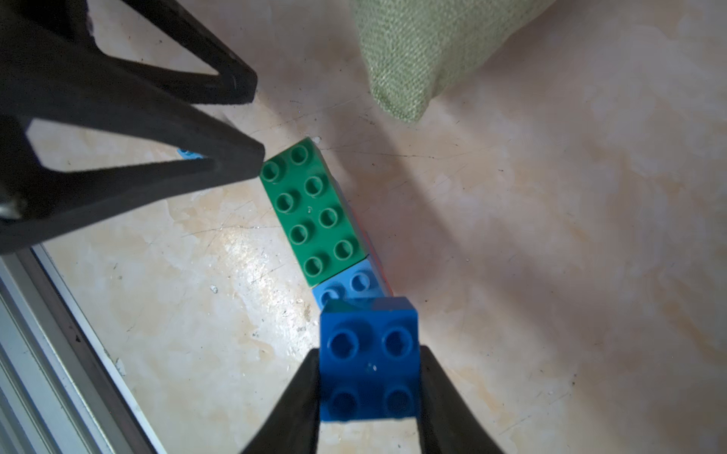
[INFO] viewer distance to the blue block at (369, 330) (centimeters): 8.5
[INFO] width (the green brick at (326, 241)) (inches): 1.3
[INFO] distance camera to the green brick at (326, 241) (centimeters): 13.0
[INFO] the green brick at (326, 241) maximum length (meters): 0.065
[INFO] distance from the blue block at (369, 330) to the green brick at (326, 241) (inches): 2.2
